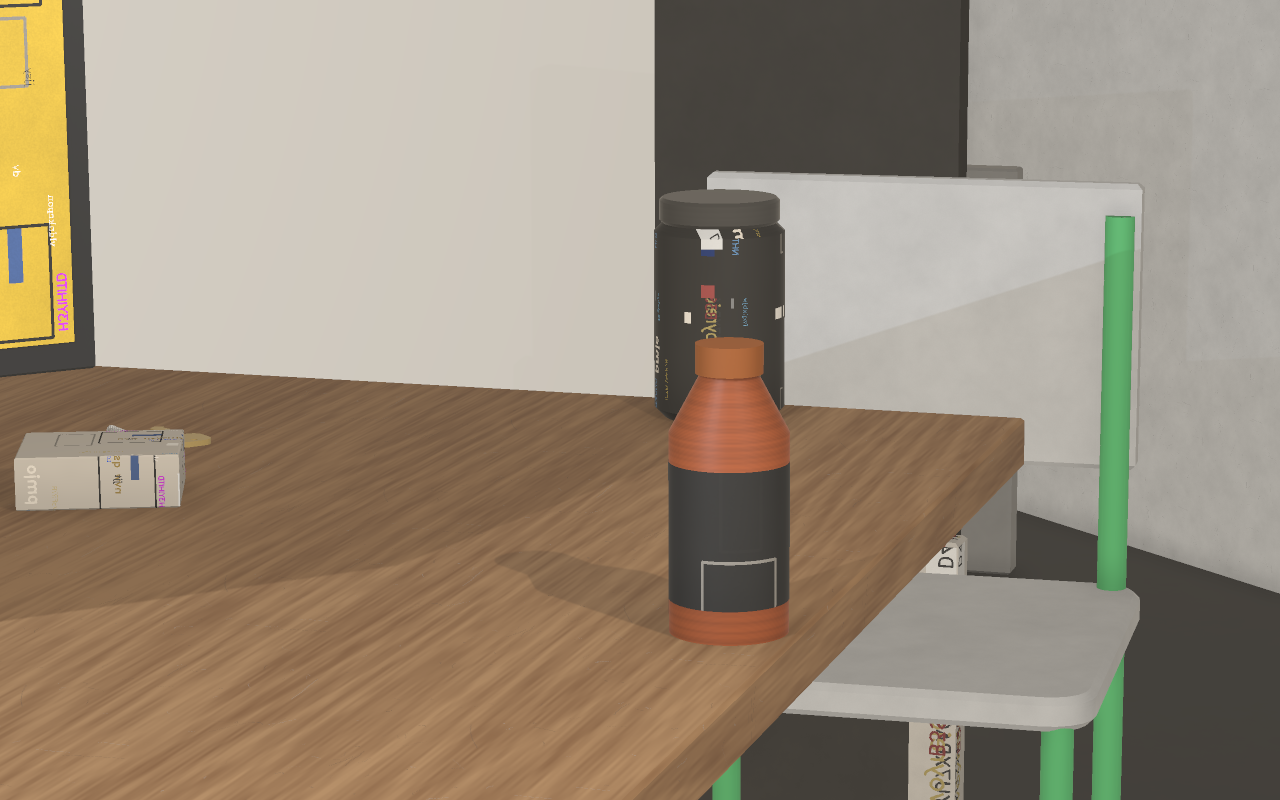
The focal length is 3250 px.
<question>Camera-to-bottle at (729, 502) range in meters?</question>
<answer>1.40 metres.</answer>
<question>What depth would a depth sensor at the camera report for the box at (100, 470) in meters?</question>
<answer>1.67 metres.</answer>
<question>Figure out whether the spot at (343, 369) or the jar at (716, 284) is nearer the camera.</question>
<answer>The jar at (716, 284).</answer>
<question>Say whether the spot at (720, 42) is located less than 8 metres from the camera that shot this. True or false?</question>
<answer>True.</answer>
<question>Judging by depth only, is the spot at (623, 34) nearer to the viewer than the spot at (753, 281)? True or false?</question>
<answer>False.</answer>
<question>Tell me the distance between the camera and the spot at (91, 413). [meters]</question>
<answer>1.93 metres.</answer>
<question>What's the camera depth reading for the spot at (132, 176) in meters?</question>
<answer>4.81 metres.</answer>
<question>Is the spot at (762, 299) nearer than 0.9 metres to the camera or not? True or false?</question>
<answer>False.</answer>
